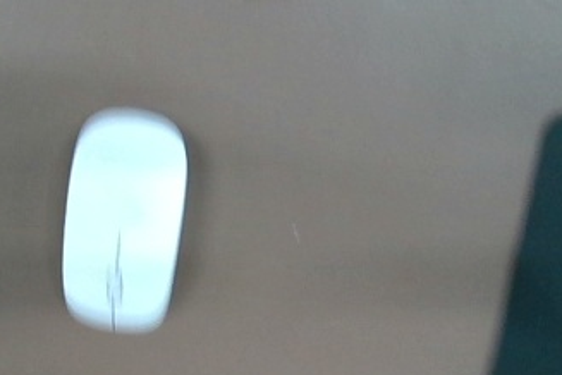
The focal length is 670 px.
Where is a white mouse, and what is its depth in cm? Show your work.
Position in the image: (129, 169)
Edge pixels: (111, 331), (136, 109)
Size in pixels = √((136 - 111)² + (331 - 109)²) = 223 px
True size ≈ 12.0 cm
Depth = focal length · true size / size in pixels = 670 · 12.0 / 223 = 36.1 cm
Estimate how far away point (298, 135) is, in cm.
33.7
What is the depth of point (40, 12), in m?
0.323
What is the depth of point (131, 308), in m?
0.357
